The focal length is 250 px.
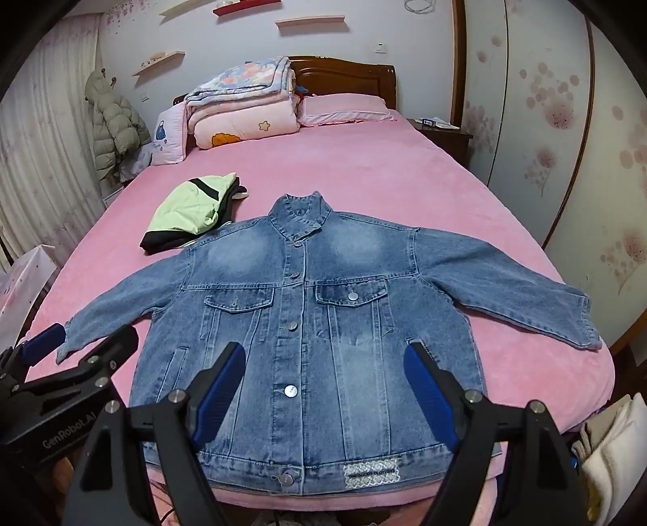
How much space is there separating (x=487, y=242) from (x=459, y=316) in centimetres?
26.2

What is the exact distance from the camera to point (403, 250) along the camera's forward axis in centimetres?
47.1

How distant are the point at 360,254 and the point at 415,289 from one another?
131 mm

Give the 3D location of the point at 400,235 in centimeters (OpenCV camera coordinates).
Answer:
(16.1, -9.3, 50.6)

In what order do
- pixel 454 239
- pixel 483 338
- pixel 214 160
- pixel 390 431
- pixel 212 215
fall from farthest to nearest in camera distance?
pixel 214 160 > pixel 212 215 > pixel 454 239 > pixel 483 338 > pixel 390 431

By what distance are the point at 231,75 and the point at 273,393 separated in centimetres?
156.8

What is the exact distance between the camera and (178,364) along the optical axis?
325 millimetres

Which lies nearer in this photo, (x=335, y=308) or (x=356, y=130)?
(x=335, y=308)

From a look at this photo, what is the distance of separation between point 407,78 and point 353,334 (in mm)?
2053

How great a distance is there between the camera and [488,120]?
122.1cm

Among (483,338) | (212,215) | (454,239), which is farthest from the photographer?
(212,215)

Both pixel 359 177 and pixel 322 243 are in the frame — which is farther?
pixel 359 177

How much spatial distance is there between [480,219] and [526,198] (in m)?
0.99

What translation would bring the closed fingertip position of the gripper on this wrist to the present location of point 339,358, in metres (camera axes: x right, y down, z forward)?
(0.019, 0.072, 0.197)

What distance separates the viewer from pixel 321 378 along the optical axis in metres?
0.31

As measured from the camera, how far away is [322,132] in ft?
3.93

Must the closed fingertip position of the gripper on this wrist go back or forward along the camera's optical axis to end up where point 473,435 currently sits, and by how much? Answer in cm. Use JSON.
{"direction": "back", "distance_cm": 7.3}

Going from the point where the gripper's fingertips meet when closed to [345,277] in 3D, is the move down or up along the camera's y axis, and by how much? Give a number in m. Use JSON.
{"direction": "up", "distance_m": 0.039}

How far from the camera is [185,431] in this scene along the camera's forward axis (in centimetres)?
6.3

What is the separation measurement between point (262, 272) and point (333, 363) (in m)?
0.23

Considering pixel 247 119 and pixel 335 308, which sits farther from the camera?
pixel 247 119

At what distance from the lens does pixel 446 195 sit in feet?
2.10

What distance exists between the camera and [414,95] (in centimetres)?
149.9

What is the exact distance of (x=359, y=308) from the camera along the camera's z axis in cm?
39.2

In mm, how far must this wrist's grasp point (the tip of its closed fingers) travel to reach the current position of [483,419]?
87

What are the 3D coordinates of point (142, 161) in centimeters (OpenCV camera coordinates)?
(-144.0, -93.3, 139.6)

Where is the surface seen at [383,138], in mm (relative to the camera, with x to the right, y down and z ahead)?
(292, -692, 1057)
